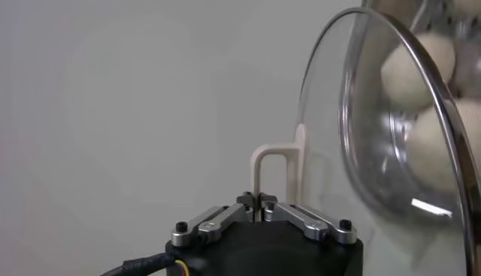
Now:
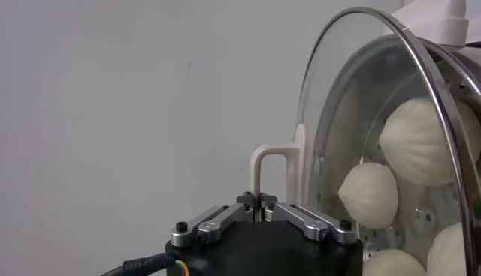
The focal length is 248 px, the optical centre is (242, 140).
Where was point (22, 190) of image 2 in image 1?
[33, 106]
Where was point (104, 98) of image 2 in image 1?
[121, 10]
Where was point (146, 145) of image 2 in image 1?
[164, 64]
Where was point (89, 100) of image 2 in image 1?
[105, 11]
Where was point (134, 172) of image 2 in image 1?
[150, 92]
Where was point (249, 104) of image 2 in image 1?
[275, 23]
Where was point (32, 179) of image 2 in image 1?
[44, 95]
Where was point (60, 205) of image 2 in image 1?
[72, 124]
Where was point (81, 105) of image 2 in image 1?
[97, 17]
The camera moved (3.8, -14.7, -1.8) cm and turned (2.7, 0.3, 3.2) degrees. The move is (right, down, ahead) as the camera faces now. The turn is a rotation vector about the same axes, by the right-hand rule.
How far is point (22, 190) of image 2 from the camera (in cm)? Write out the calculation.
Match in image 1: (33, 106)
Lens distortion: small
With the camera's turn undone = (33, 106) rotated by (-2.7, -0.3, -3.2) degrees = (30, 129)
Shift in y = 129 - 190 = -61 px
Pixels from centre = 129 - 140 = -11 px
Depth = (focal length * move down - pixels from centre * move ahead) / shift = (248 * (-14.7) - (-11) * (-1.8)) / (-61) = (-3645.6 - 19.8) / (-61) = -3665.4 / (-61) = 60.1 cm
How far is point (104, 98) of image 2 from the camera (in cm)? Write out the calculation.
Match in image 1: (121, 10)
Lens distortion: small
With the camera's turn undone = (121, 10) rotated by (-2.7, -0.3, -3.2) degrees = (116, 31)
Shift in y = 31 - 98 = -67 px
Pixels from centre = 31 - 140 = -109 px
Depth = (focal length * move down - pixels from centre * move ahead) / shift = (248 * (-14.7) - (-109) * (-1.8)) / (-67) = (-3645.6 - 196.2) / (-67) = -3841.8 / (-67) = 57.3 cm
